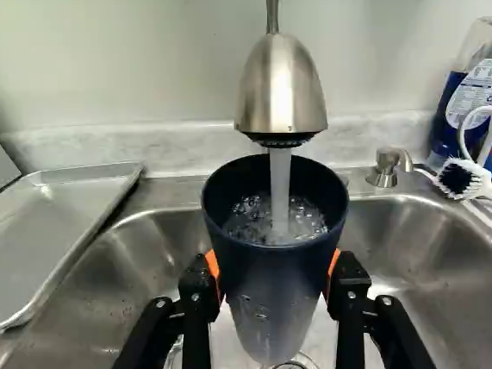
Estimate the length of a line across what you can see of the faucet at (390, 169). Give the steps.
Physical size: about 6.9 cm
Endpoints: (383, 187), (399, 149)
Size in pixels = sqrt((399 - 383)^2 + (187 - 149)^2) = 41 px
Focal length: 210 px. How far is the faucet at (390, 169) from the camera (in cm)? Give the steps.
Distance = focal length * physical size / size in pixels = 210 * 6.9 / 41 = 35.3 cm
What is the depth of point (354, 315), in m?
0.111
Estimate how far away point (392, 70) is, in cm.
37.3
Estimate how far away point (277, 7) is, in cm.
23.1
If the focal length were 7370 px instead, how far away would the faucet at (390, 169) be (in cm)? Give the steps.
Distance = focal length * physical size / size in pixels = 7370 * 6.9 / 41 = 1240.3 cm
